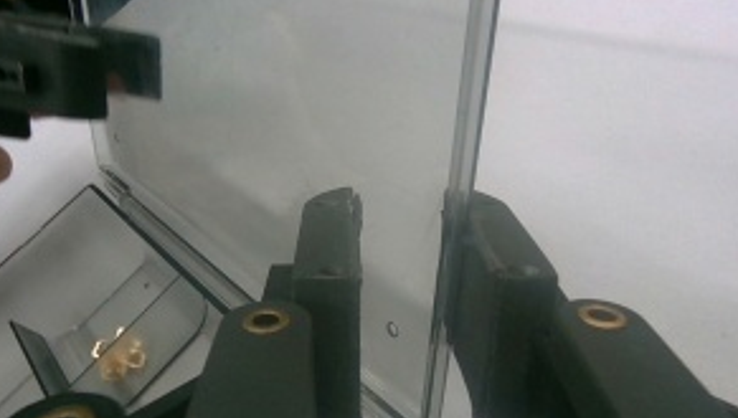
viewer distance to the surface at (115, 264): 23.5 cm
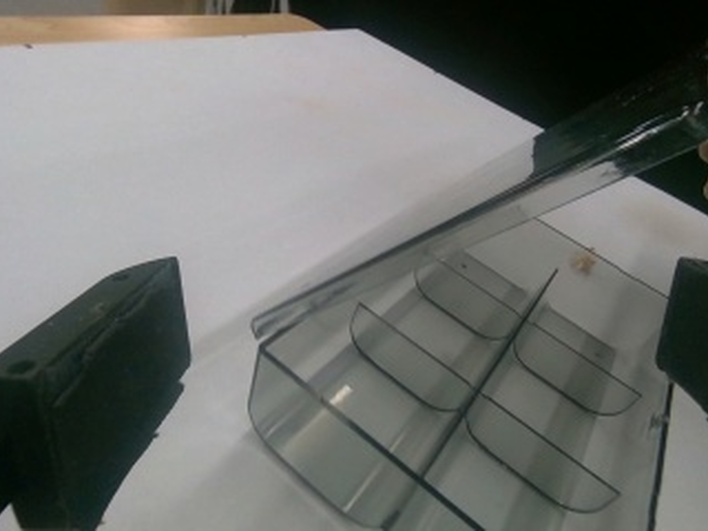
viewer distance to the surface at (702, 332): 7.8 cm
